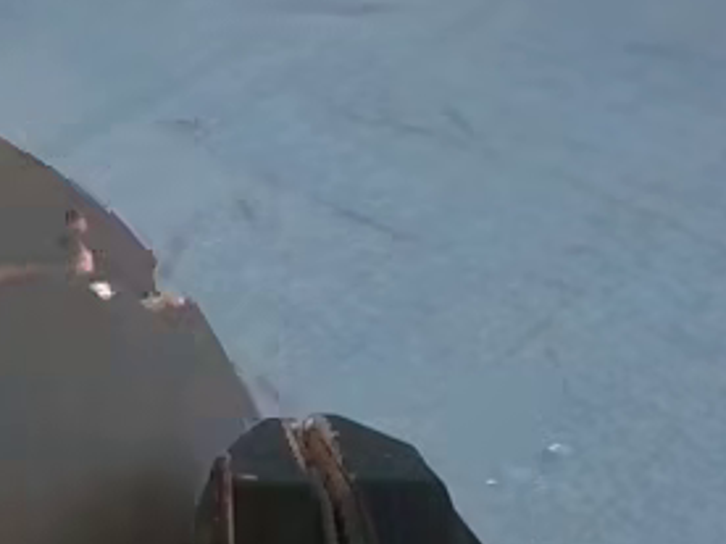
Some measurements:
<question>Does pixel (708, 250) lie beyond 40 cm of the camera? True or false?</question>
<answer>false</answer>
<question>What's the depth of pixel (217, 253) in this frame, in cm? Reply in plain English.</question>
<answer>From where the picture was taken, pixel (217, 253) is about 25 cm away.</answer>
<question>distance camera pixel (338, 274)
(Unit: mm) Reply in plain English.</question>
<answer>The range from the camera to pixel (338, 274) is 236 mm.</answer>
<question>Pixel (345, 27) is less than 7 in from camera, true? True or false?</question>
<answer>false</answer>
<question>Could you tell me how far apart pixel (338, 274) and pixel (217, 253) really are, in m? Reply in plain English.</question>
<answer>Straight-line distance, pixel (338, 274) to pixel (217, 253): 0.03 m.</answer>
